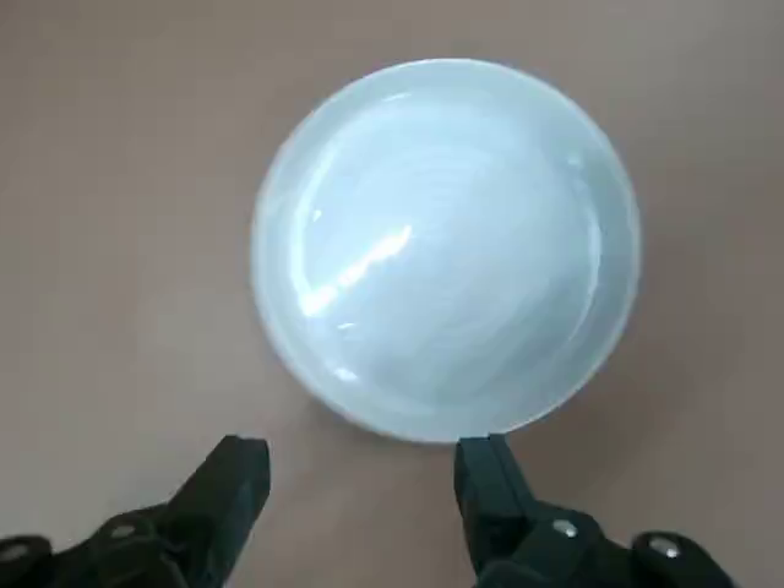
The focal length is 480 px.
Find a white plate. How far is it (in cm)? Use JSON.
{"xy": [447, 245], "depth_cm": 24.8}
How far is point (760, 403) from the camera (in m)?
0.244
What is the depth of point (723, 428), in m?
0.245
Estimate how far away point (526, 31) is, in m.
0.242
